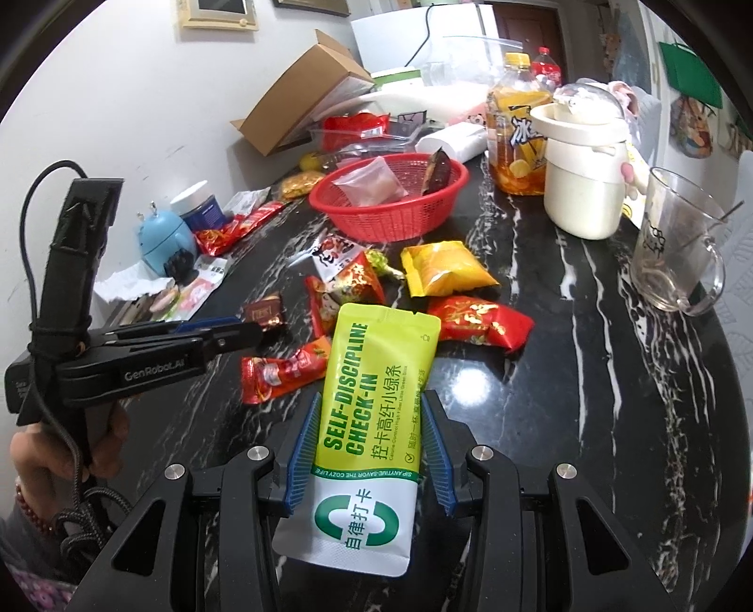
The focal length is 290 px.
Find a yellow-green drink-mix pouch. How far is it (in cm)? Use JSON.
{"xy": [351, 521], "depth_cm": 8.9}
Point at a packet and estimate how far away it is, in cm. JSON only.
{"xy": [440, 269], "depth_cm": 21.0}
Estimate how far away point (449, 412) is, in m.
0.169
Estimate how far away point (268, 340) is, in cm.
24.7
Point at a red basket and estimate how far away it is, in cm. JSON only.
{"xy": [404, 220], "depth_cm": 26.1}
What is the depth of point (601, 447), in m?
0.122
